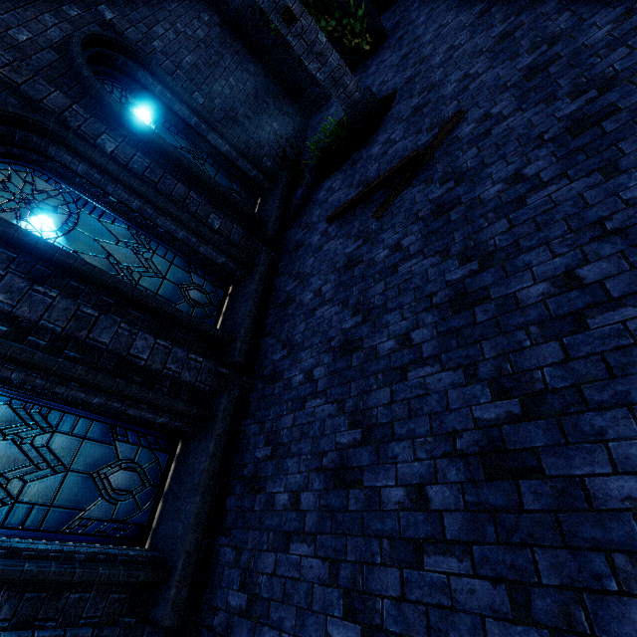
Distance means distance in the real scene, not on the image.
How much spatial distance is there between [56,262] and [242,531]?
3977 millimetres

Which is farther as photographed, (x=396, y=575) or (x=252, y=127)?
(x=252, y=127)

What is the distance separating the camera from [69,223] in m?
4.62

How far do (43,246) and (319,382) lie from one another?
12.0 feet

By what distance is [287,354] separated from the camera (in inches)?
198

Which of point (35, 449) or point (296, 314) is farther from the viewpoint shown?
point (296, 314)

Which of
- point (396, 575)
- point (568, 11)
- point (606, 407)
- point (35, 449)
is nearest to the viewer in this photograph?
point (606, 407)

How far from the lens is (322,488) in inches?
130

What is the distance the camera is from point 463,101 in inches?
193

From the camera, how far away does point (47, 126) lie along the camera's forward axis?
4.26 metres

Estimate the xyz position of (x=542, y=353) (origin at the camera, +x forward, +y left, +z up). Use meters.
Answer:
(2.45, -1.72, -0.27)

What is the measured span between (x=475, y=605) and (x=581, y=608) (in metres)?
0.59

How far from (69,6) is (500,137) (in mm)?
7509

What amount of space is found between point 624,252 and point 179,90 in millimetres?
7773

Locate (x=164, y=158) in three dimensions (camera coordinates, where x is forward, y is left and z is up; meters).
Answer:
(5.85, 2.82, 2.93)

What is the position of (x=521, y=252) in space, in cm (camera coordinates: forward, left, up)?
(299, -190, 62)

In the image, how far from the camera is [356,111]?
682 cm

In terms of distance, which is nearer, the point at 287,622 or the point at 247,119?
the point at 287,622

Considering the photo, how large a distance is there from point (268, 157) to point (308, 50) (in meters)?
2.61

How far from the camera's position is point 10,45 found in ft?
15.0

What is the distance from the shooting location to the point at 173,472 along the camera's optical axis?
14.2 feet

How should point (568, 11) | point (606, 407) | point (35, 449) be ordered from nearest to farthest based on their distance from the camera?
point (606, 407) < point (35, 449) < point (568, 11)

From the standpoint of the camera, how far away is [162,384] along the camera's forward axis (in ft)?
14.3
